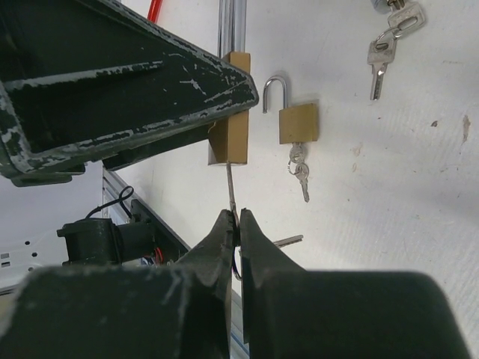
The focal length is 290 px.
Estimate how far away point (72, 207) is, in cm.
71.2
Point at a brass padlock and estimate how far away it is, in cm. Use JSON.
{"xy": [298, 120], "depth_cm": 24.6}
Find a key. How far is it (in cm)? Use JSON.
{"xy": [382, 54], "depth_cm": 19.9}
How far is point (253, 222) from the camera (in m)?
0.122
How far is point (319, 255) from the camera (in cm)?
25.3
